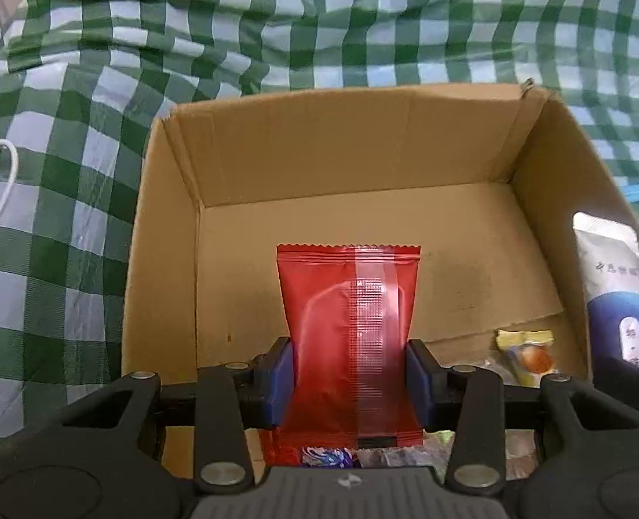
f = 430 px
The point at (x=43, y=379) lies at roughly 197 mm from the camera.
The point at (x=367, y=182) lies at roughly 338 mm from the camera.
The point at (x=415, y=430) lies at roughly 139 mm from the camera.
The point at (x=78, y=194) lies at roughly 250 mm from the camera.
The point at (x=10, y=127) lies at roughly 224 mm from the camera.
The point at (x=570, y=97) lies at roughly 442 mm from the camera.
